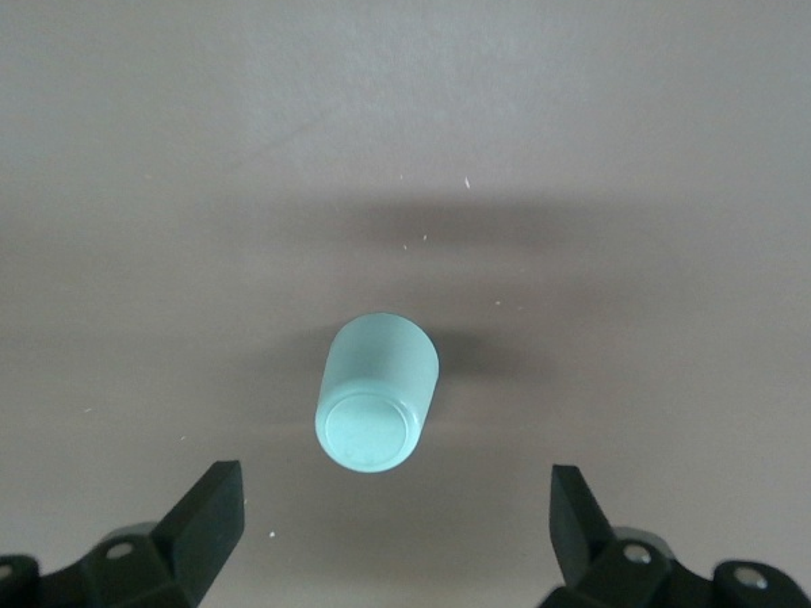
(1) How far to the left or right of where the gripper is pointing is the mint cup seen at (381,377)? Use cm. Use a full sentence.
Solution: Taken left-right from the claw, the mint cup seen at (381,377) is located 1.8 centimetres left.
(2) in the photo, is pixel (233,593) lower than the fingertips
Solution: Yes.
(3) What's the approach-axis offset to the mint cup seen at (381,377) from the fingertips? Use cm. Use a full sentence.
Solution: For the fingertips to be even with the mint cup seen at (381,377), the arm must advance 11.7 centimetres.
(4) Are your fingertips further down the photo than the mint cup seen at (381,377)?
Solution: Yes.
